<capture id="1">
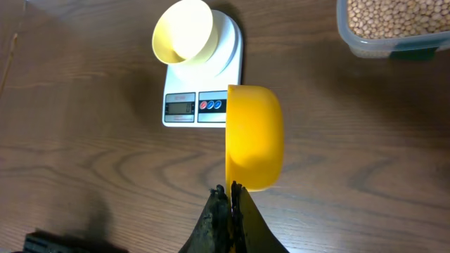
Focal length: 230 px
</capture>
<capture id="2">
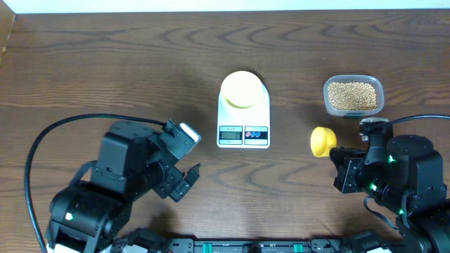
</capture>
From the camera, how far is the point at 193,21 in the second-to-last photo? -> ~405 millimeters
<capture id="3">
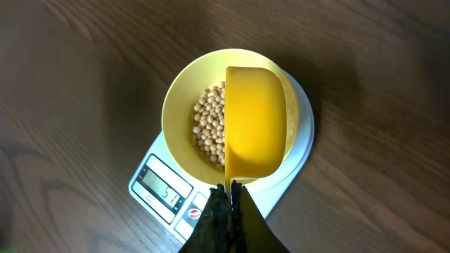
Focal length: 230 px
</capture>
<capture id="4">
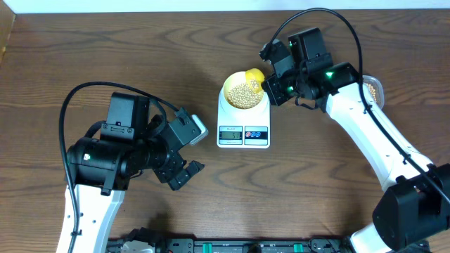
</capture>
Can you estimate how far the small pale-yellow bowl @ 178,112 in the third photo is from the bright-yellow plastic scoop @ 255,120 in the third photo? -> ~133 millimeters
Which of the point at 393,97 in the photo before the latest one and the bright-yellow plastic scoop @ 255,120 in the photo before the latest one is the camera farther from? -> the point at 393,97 in the photo before the latest one
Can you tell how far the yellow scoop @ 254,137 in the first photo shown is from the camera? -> ~106 millimeters
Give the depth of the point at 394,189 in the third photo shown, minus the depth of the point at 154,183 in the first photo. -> -210 millimeters
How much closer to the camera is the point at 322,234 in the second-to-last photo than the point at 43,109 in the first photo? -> 404 millimeters
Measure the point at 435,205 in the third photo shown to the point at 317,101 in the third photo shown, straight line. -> ~148 millimeters
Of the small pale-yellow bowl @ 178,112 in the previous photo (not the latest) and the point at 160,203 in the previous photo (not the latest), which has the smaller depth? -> the small pale-yellow bowl @ 178,112 in the previous photo (not the latest)
